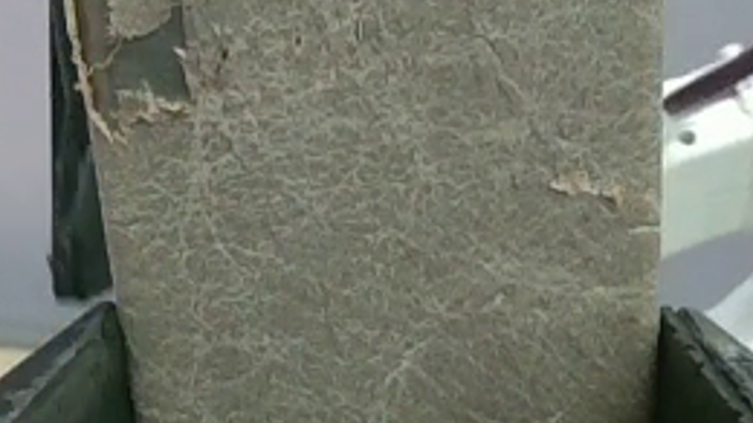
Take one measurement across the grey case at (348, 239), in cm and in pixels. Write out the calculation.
True size ≈ 6.1 cm
Edges: (114, 254), (654, 221)
Apparent size = √((654 − 114)² + (254 − 221)²) = 541 px
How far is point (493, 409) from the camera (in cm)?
13.5
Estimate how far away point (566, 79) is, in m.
0.123
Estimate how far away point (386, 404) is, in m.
0.134
